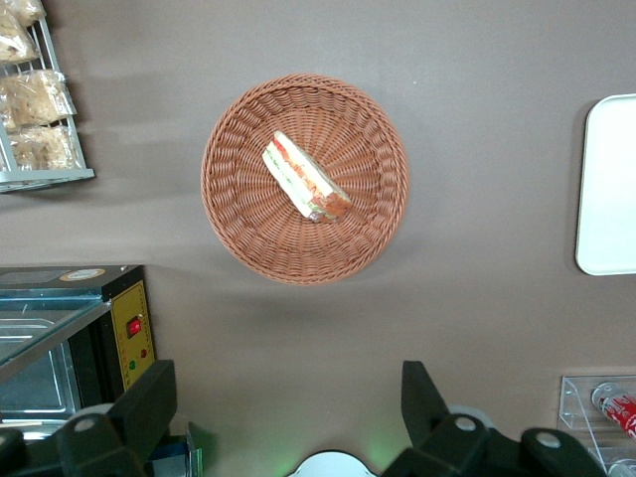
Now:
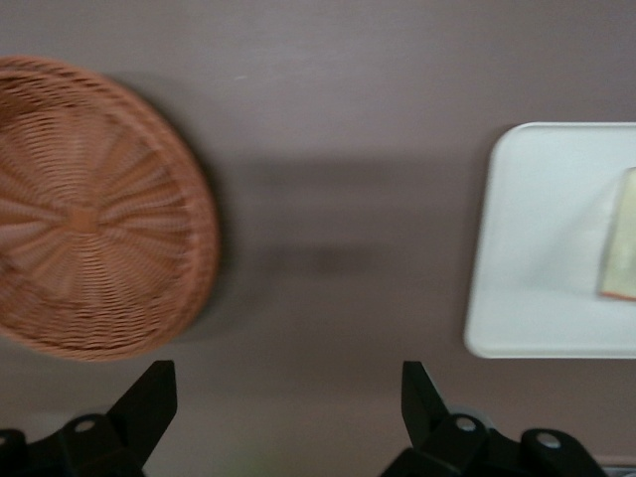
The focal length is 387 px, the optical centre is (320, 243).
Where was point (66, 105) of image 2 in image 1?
[305, 106]
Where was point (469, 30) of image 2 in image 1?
[564, 40]
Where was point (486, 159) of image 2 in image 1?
[581, 124]
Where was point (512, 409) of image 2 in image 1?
[617, 324]
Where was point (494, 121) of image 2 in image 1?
[585, 98]
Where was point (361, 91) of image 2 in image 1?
[493, 85]
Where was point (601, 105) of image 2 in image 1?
out of view
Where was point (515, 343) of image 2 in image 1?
[614, 264]
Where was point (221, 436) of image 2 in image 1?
[383, 361]
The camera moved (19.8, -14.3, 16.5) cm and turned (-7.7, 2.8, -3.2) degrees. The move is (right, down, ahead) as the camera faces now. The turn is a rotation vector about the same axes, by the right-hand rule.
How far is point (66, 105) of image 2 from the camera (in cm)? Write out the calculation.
Same point in image 1: (305, 106)
Lens distortion: small
Corrected for the turn = (305, 106) rotated by (7.7, -2.8, 3.2) degrees = (294, 42)
Parallax in x = 294 - 66 = 228 px
Pixels from centre = 294 - 320 = -26 px
Depth = (focal length * move right - pixels from centre * move ahead) / parallax = (387 * 19.8 - (-26) * 16.5) / 228 = (7662.6 - (-429)) / 228 = 8091.6 / 228 = 35.5 cm
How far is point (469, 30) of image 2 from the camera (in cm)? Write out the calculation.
Same point in image 1: (564, 40)
Lens distortion: small
Corrected for the turn = (564, 40) rotated by (7.7, -2.8, 3.2) degrees = (570, -9)
Parallax in x = 570 - 469 = 101 px
Pixels from centre = 570 - 320 = 250 px
Depth = (focal length * move right - pixels from centre * move ahead) / parallax = (387 * 19.8 - 250 * 16.5) / 101 = (7662.6 - 4125) / 101 = 3537.6 / 101 = 35.0 cm
